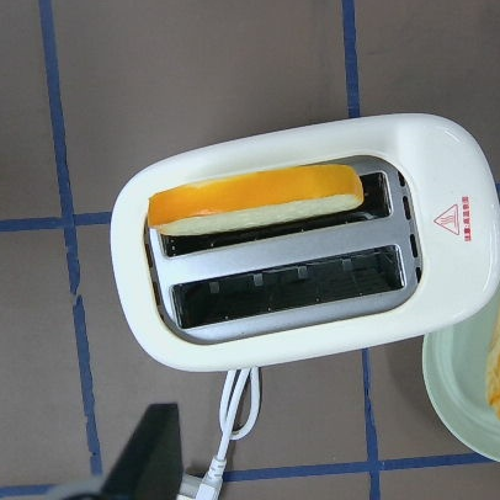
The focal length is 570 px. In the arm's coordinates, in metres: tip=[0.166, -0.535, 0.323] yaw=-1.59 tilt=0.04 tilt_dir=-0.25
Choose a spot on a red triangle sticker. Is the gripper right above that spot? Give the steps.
Red triangle sticker: pixel (448, 219)
Going straight down, the gripper lands at: (326, 281)
Error right in the picture ~ 0.067 m
Error up in the picture ~ 0.040 m
Picture right, in the arm's axes = (cos(yaw), sin(yaw)) = (cos(-1.59), sin(-1.59)) = (-0.019, -1.000)
Picture up, in the arm's axes = (-sin(yaw), cos(yaw)) = (1.000, -0.019)
Move = error right * picture right + error up * picture up = 0.067 * (-0.019, -1.000) + 0.040 * (1.000, -0.019) = (0.039, -0.068) m
Target = tip + move = (0.166, -0.535) + (0.039, -0.068) = (0.205, -0.603) m
Length of the move = sqrt(0.039**2 + (-0.068)**2) = 0.078 m
Lined up (within 0.02 m)? 0.078 >= 0.02, so no
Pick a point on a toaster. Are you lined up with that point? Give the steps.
Toaster: pixel (394, 269)
Going straight down, the gripper lands at: (326, 281)
Error right in the picture ~ 0.039 m
Error up in the picture ~ 0.011 m
Picture right, in the arm's axes = (cos(yaw), sin(yaw)) = (cos(-1.59), sin(-1.59)) = (-0.019, -1.000)
Picture up, in the arm's axes = (-sin(yaw), cos(yaw)) = (1.000, -0.019)
Move = error right * picture right + error up * picture up = 0.039 * (-0.019, -1.000) + 0.011 * (1.000, -0.019) = (0.010, -0.039) m
Target = tip + move = (0.166, -0.535) + (0.010, -0.039) = (0.176, -0.574) m
Length of the move = sqrt(0.010**2 + (-0.039)**2) = 0.040 m
Lined up (within 0.02 m)? 0.040 >= 0.02, so no
